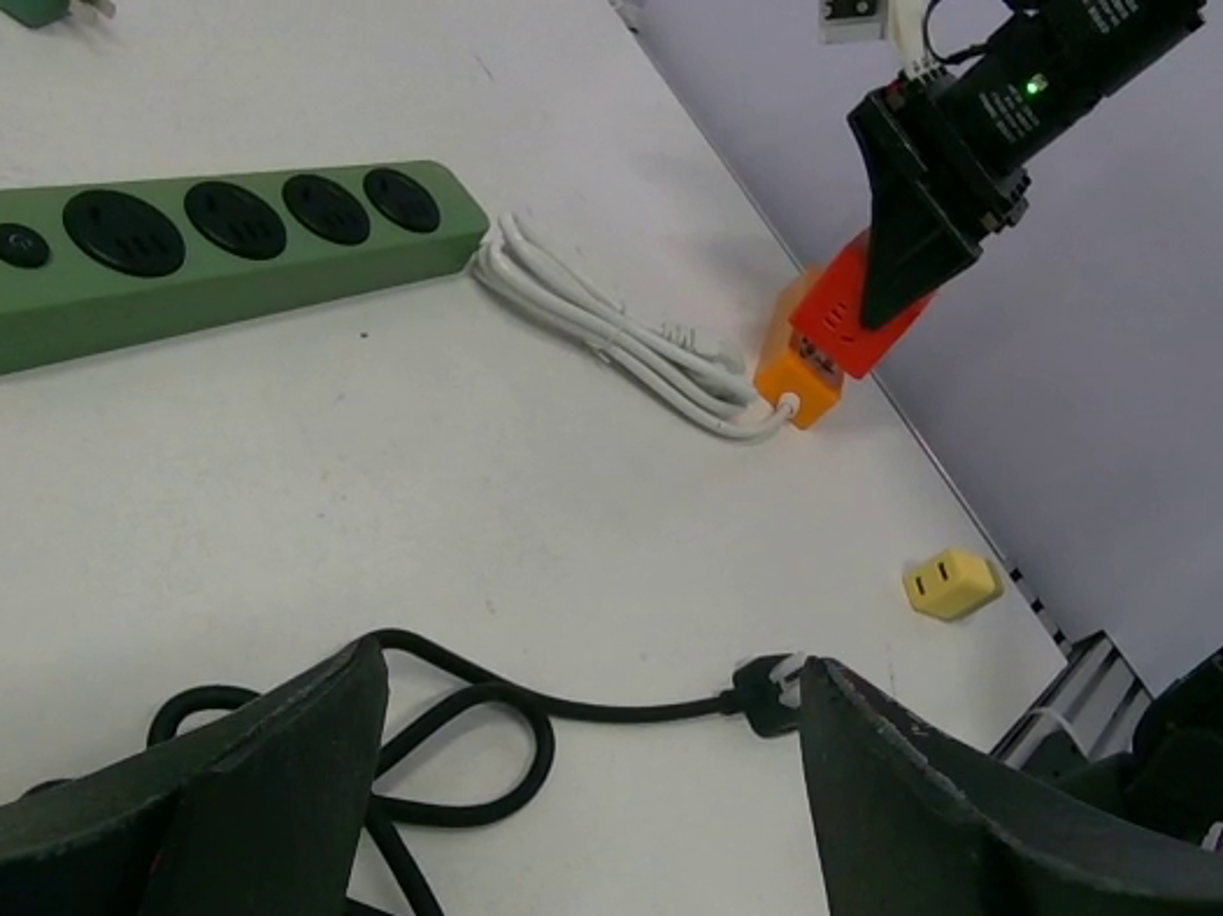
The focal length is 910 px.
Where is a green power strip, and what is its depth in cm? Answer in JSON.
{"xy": [8, 280], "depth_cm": 26.6}
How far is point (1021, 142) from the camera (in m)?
0.458
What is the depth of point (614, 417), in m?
0.472
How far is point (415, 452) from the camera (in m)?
0.372
